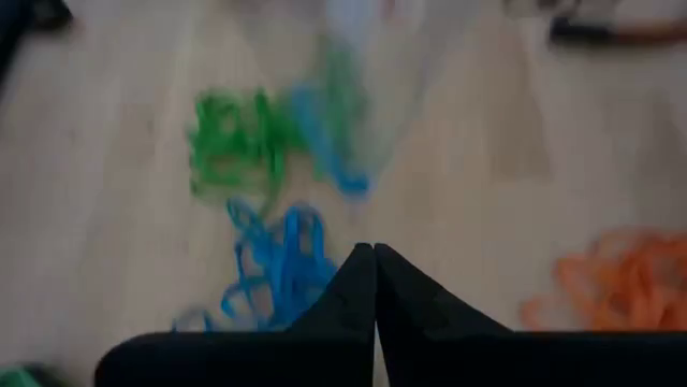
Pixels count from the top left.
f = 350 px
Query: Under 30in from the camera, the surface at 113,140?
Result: Yes.
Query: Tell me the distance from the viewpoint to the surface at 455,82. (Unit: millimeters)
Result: 272mm.
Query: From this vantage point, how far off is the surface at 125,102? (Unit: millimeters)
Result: 299mm.
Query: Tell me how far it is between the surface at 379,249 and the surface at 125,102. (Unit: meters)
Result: 0.299m.
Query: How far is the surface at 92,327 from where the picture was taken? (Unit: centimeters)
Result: 23.3cm.
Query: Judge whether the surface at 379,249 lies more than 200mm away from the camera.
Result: No.
